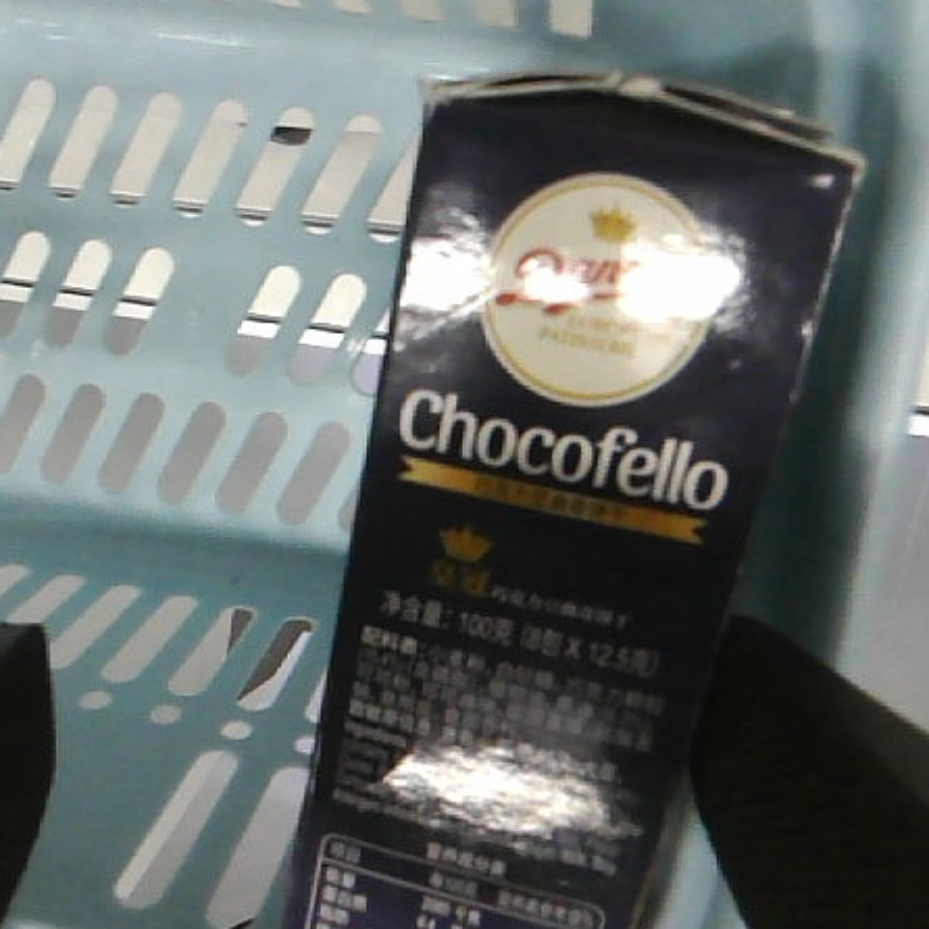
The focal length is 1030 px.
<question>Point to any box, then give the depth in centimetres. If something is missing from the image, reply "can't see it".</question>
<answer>x=582, y=538, 10.4 centimeters</answer>
